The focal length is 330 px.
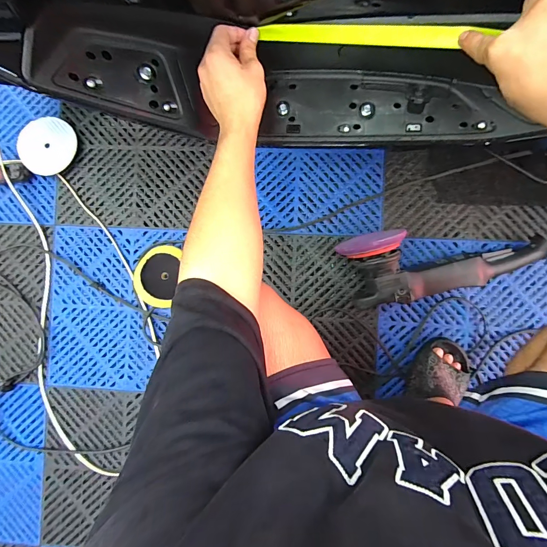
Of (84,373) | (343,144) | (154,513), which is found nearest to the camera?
(154,513)

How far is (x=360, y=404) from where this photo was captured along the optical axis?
1.123 ft

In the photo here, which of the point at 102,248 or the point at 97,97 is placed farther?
the point at 102,248

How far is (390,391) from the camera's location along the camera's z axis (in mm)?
784

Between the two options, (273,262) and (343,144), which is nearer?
(343,144)

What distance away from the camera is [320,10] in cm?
49.5

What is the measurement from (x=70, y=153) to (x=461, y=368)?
105.5cm

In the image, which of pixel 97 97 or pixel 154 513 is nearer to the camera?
pixel 154 513

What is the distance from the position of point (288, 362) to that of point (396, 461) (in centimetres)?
18.2

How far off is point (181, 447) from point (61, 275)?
78.7cm

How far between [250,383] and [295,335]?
144 millimetres

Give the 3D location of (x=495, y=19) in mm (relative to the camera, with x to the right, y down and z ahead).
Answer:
(216, -247, 316)

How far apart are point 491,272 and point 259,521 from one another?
70.8cm

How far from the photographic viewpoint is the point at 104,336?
84.9cm

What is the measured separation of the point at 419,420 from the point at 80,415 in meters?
0.84

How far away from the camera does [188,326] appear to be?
29.9 cm

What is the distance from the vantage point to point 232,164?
0.39 meters

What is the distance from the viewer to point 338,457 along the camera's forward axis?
251mm

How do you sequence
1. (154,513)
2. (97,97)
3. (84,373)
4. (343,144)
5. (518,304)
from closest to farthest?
(154,513) → (97,97) → (343,144) → (518,304) → (84,373)

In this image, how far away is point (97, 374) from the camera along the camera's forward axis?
84.6 centimetres

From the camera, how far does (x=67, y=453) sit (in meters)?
0.86

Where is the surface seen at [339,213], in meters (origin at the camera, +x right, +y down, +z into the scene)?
(0.157, -0.143, 0.788)

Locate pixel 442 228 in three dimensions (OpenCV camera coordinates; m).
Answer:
(0.395, -0.106, 0.772)
